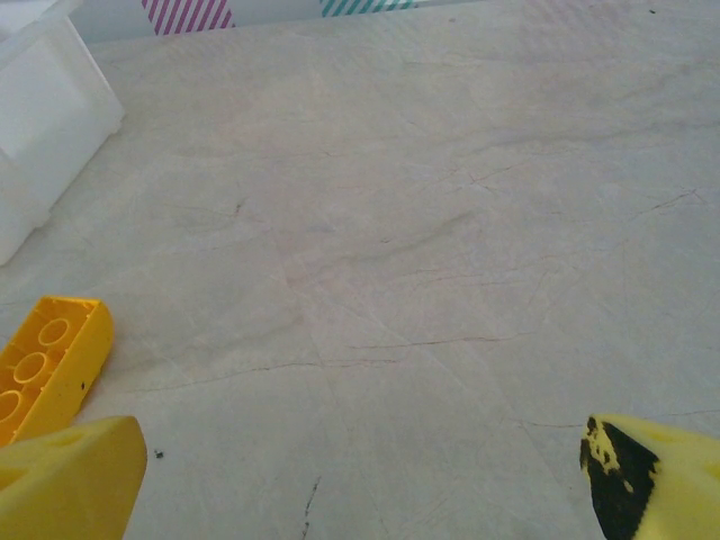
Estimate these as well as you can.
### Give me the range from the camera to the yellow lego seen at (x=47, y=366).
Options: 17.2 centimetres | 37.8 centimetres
17.2 centimetres

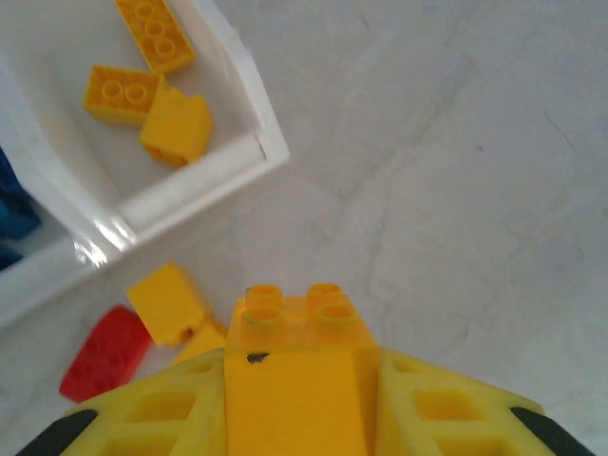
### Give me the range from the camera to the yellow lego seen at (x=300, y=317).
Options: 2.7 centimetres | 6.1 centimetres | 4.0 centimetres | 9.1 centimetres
9.1 centimetres

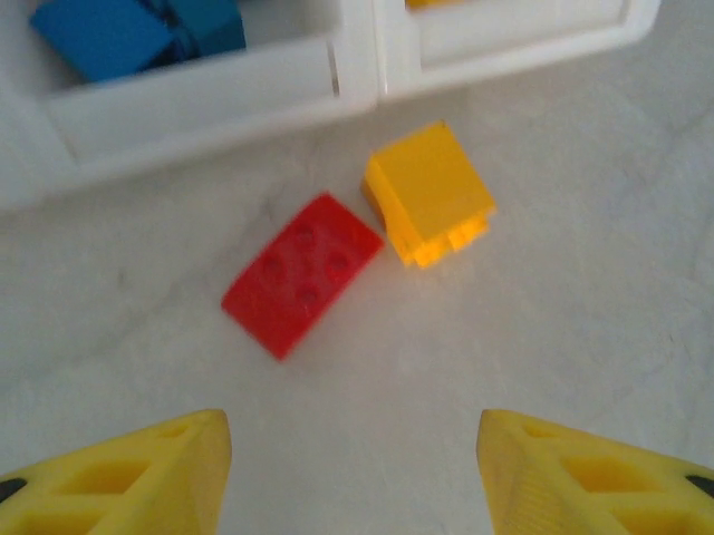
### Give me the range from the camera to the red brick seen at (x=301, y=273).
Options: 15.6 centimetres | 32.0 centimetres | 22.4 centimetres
15.6 centimetres

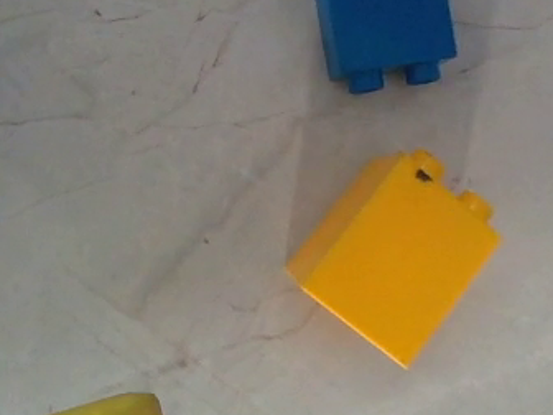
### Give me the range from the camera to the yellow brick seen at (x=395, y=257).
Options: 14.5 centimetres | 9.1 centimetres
14.5 centimetres

